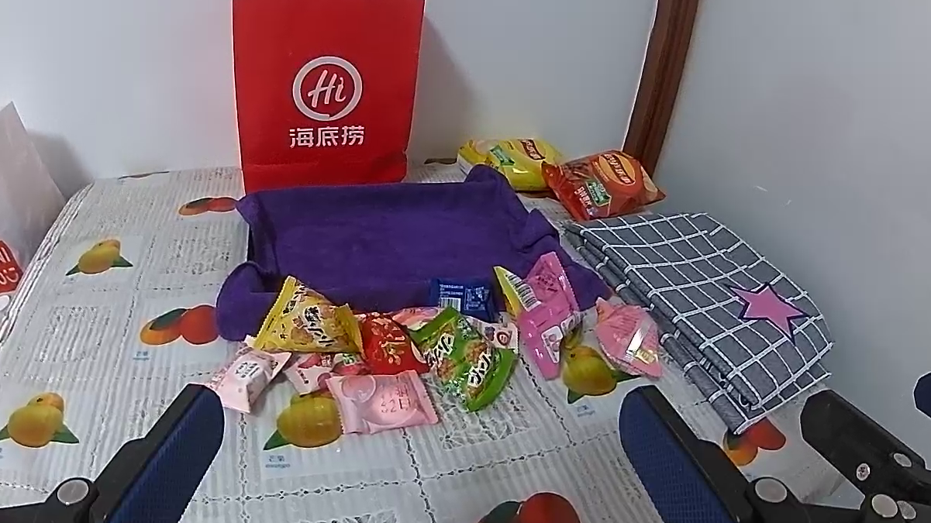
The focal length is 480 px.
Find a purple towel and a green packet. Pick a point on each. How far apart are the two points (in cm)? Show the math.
Purple towel: pixel (368, 248), depth ≈ 53.2 cm
Green packet: pixel (471, 370), depth ≈ 37.1 cm
Difference across the image ≈ 14.0 cm
Depth difference = 53.2 − 37.1 = 16.1 cm
Total distance = √(difference across the image² + depth difference²) = √(14.0² + 16.1²) = 21.3 cm
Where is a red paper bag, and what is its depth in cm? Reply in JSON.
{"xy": [325, 59], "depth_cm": 52.1}
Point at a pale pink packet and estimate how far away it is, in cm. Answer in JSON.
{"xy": [373, 405], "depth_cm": 34.3}
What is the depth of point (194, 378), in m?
0.357
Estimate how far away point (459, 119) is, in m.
0.751
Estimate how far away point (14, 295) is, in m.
0.393
